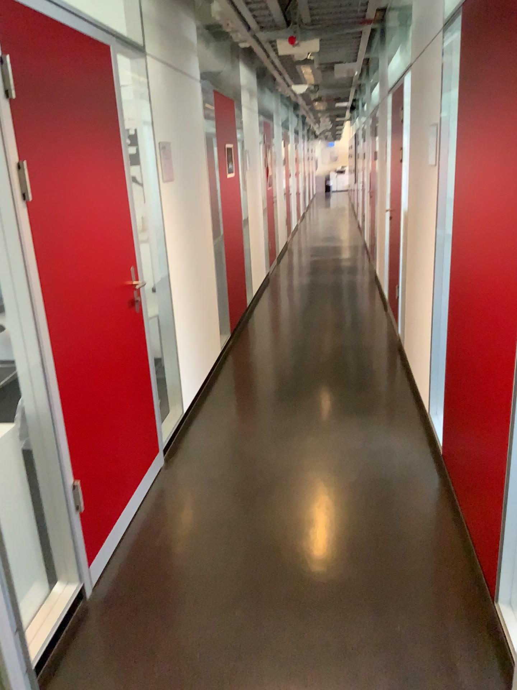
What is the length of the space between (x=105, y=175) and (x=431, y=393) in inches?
81.9

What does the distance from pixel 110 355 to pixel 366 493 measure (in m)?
1.39

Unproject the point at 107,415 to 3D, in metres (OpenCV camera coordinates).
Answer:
(-0.65, 0.34, 2.48)

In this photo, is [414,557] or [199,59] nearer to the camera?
[414,557]

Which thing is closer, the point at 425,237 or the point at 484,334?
the point at 484,334

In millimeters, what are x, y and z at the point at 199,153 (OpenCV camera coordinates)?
(-430, -1360, 4242)

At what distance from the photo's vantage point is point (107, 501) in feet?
8.03

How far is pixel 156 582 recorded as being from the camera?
2287 mm

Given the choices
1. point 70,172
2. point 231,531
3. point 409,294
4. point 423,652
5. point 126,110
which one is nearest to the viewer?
point 423,652

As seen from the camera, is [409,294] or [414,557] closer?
[414,557]

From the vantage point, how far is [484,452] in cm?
216

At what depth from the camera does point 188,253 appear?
3896mm

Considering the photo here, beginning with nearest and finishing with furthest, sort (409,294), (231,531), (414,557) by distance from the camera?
1. (414,557)
2. (231,531)
3. (409,294)

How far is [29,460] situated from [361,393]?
252 centimetres

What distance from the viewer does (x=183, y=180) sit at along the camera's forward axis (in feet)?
12.6

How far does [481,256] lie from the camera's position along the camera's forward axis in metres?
2.16

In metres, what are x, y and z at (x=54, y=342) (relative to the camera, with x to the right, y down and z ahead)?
(-0.70, 0.02, 1.98)

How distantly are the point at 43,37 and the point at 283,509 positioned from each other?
216cm

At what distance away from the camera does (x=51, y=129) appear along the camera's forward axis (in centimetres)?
200

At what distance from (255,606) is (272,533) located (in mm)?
436

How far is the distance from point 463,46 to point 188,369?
2.51 m

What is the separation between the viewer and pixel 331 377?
172 inches

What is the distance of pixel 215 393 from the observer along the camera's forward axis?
4.15 meters
